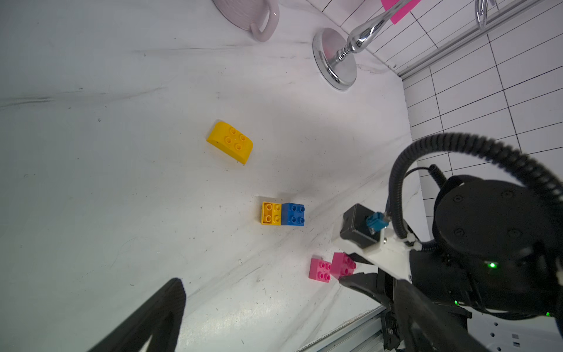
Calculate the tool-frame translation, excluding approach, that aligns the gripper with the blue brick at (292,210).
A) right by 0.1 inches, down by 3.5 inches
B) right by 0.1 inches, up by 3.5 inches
A
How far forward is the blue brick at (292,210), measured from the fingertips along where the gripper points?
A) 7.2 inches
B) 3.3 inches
A
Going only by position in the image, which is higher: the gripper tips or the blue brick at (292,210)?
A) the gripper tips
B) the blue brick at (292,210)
B
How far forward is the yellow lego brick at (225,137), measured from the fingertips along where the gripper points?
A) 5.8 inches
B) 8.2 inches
B
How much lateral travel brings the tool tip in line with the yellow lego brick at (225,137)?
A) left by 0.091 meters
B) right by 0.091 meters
A
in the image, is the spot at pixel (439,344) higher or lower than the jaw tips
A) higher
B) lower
B
